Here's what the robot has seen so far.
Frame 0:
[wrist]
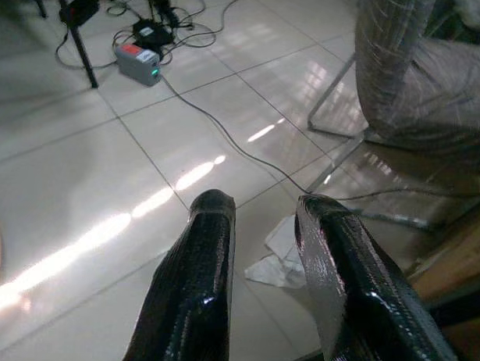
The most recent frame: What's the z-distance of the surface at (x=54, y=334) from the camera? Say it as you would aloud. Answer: seventy-five centimetres
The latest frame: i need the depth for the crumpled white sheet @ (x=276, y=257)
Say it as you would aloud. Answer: eighty-eight centimetres
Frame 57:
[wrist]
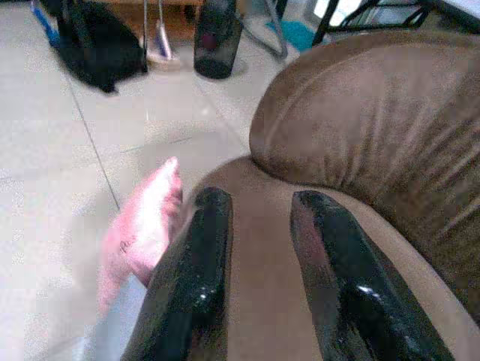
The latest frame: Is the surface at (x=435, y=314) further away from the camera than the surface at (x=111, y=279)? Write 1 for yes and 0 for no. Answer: 0
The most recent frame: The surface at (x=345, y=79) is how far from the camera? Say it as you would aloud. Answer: fifty-five centimetres
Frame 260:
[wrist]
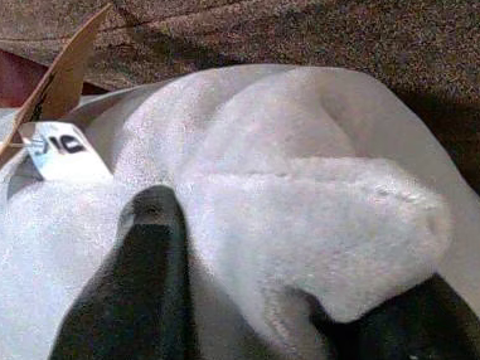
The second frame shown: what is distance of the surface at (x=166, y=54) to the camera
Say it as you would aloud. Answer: one hundred forty-one centimetres
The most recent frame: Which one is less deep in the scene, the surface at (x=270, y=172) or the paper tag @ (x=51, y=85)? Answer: the surface at (x=270, y=172)
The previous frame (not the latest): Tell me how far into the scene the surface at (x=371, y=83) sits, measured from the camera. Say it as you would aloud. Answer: fifty-six centimetres
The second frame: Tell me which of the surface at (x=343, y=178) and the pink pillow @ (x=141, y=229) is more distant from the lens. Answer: the surface at (x=343, y=178)
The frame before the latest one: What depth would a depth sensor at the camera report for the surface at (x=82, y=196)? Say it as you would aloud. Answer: ninety-six centimetres
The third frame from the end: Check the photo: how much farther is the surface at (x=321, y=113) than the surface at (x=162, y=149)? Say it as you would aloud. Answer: eighteen centimetres
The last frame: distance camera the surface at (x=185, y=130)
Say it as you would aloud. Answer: eleven centimetres
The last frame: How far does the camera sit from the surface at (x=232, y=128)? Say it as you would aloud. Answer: ten centimetres
